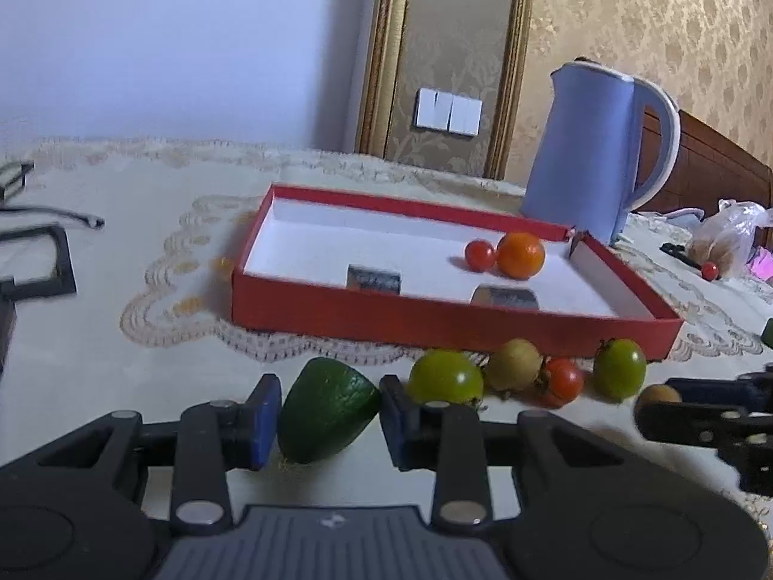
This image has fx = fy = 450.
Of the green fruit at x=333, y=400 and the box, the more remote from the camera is the box.
